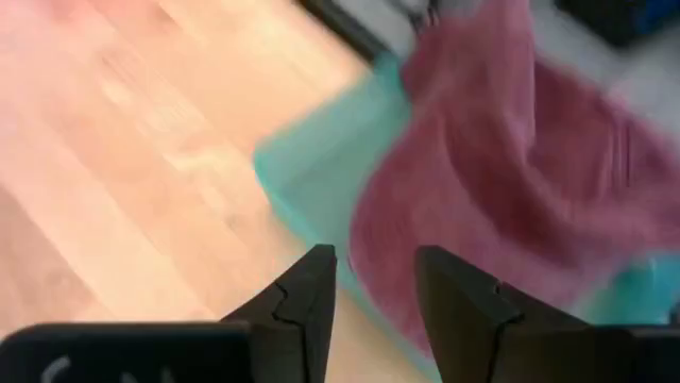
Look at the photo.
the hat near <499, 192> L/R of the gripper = right
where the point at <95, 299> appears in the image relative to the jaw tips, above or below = below
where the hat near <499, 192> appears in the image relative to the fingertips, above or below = above
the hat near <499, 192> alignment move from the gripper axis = right by 92 mm / down by 21 mm
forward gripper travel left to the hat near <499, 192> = 115 mm
